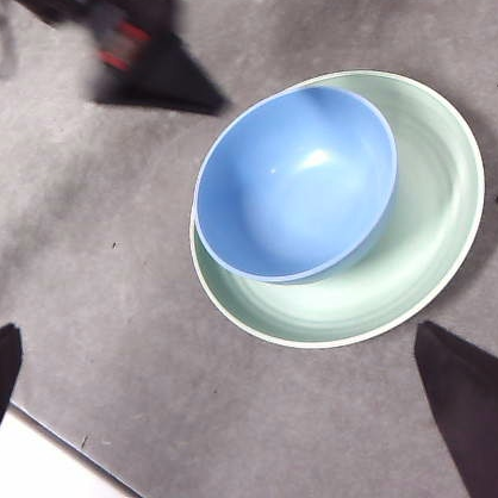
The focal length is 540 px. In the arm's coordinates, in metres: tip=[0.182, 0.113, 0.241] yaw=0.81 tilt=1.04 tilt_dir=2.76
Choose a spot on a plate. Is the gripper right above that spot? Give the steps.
Plate: pixel (347, 307)
Spot straight below the gripper: (443, 460)
Offset right in the image ~ -0.036 m
Offset up in the image ~ 0.087 m
Image right, in the arm's axes = (cos(yaw), sin(yaw)) = (cos(0.81), sin(0.81)) = (0.689, 0.724)
Image up, in the arm's axes = (-sin(yaw), cos(yaw)) = (-0.724, 0.689)
Move = offset right * image right + offset up * image up = -0.036 * (0.689, 0.724) + 0.087 * (-0.724, 0.689) = (-0.088, 0.034) m
Target = tip + move = (0.182, 0.113) + (-0.088, 0.034) = (0.094, 0.147) m
Length of the move = sqrt((-0.088)**2 + 0.034**2) = 0.094 m
Lined up (within 0.02 m)? 0.094 >= 0.02, so no
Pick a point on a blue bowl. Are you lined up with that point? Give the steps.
Blue bowl: pixel (294, 188)
Spot straight below the gripper: (443, 460)
Offset right in the image ~ -0.061 m
Offset up in the image ~ 0.182 m
Image right, in the arm's axes = (cos(yaw), sin(yaw)) = (cos(0.81), sin(0.81)) = (0.689, 0.724)
Image up, in the arm's axes = (-sin(yaw), cos(yaw)) = (-0.724, 0.689)
Move = offset right * image right + offset up * image up = -0.061 * (0.689, 0.724) + 0.182 * (-0.724, 0.689) = (-0.174, 0.081) m
Target = tip + move = (0.182, 0.113) + (-0.174, 0.081) = (0.008, 0.194) m
Length of the move = sqrt((-0.174)**2 + 0.081**2) = 0.192 m
Lined up (within 0.02 m)? 0.192 >= 0.02, so no
